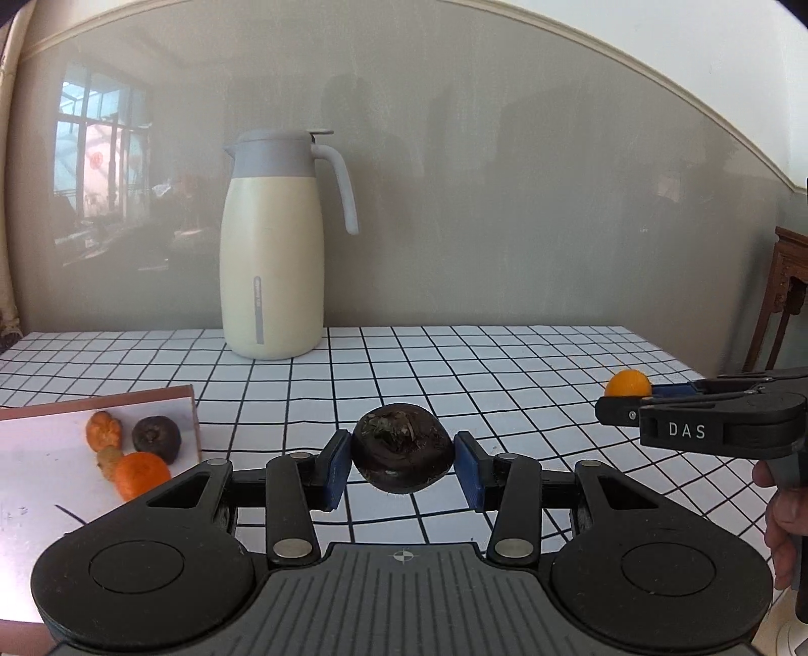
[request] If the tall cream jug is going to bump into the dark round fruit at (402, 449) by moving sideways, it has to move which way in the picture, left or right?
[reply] right
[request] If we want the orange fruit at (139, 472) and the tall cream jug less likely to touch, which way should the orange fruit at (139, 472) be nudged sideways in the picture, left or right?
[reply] left
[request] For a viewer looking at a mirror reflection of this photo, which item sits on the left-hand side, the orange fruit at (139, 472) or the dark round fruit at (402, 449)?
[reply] the dark round fruit
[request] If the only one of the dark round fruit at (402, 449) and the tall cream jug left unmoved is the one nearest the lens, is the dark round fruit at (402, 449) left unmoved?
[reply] yes
